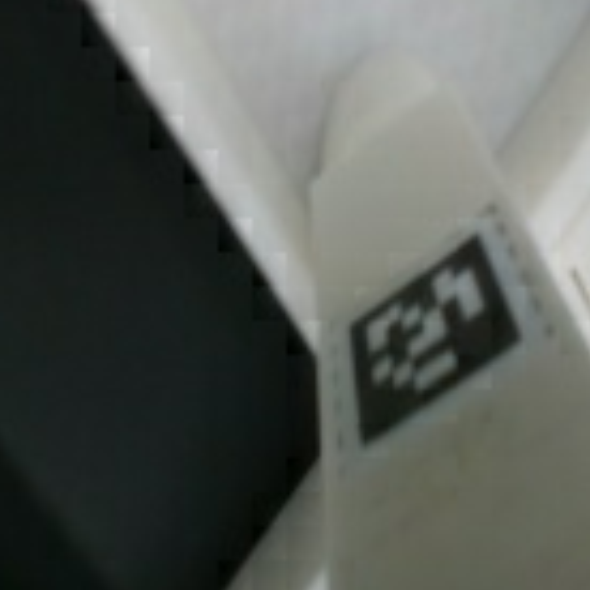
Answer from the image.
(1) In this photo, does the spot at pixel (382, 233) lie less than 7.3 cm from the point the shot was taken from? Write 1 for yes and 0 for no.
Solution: 0
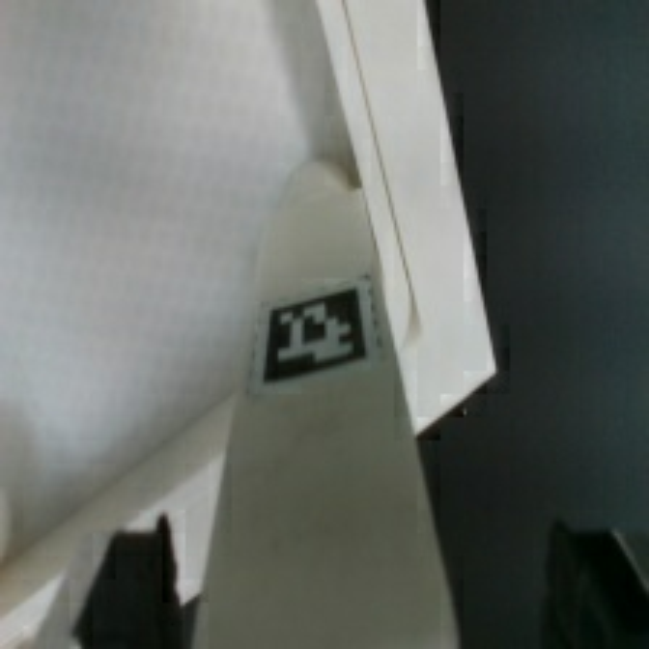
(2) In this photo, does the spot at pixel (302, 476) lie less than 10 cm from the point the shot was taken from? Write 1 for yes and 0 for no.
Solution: 1
